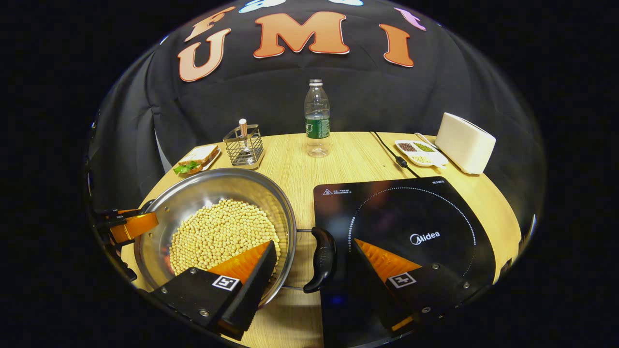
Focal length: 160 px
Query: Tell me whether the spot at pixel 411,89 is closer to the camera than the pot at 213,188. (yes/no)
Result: No.
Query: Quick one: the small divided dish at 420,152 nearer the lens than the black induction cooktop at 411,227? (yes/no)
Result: No.
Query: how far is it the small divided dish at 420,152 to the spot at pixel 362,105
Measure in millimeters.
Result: 308 millimeters.
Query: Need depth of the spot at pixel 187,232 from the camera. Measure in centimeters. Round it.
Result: 19 centimeters.
